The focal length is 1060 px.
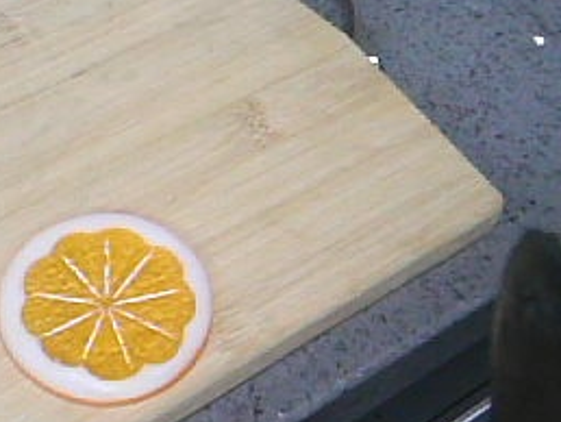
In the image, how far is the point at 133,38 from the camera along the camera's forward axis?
34.4 centimetres

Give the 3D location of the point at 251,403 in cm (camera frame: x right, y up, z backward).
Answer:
(-0.8, -5.2, -29.5)

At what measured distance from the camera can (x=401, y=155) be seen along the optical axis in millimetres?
330

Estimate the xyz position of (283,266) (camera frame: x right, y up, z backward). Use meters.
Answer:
(0.001, -0.016, -0.305)

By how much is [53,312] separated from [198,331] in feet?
0.13

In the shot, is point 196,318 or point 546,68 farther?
point 546,68

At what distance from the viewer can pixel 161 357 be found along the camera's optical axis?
0.926 ft

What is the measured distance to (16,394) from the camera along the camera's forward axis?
275 mm

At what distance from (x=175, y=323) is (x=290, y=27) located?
0.12 m

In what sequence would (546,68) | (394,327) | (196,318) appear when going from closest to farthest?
(196,318) < (394,327) < (546,68)

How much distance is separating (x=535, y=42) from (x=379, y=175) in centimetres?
9.6

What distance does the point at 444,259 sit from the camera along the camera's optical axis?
0.33 metres

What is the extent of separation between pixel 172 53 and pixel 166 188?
53 mm

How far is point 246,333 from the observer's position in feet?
0.96

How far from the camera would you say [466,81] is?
370 mm

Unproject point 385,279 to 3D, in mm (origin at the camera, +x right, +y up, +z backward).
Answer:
(29, -19, -310)

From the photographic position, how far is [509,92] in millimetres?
370

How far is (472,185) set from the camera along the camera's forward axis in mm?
329

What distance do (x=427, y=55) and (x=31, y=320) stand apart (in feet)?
0.56

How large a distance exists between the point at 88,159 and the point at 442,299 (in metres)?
0.11

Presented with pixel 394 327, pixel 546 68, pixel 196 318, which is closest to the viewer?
pixel 196 318

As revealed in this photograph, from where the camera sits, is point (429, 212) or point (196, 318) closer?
point (196, 318)

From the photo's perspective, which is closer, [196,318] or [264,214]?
[196,318]
